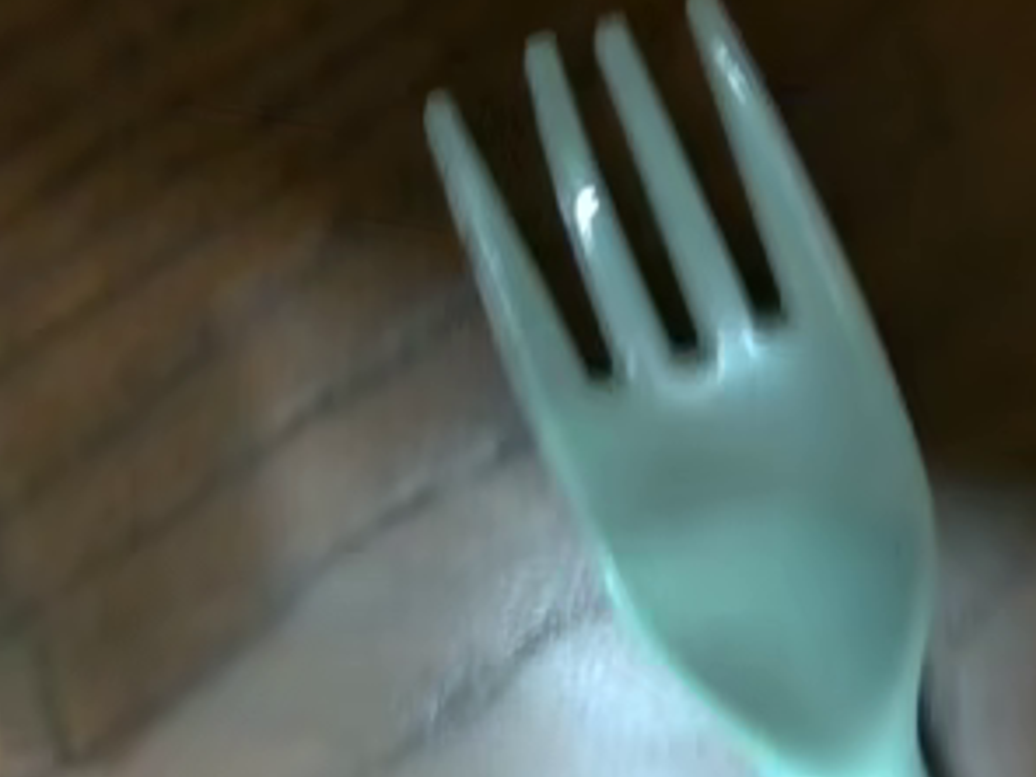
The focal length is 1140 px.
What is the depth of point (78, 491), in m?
0.092
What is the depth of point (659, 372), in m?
0.082
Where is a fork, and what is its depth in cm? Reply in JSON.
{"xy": [733, 456], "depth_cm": 8.3}
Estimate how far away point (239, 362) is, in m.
0.086
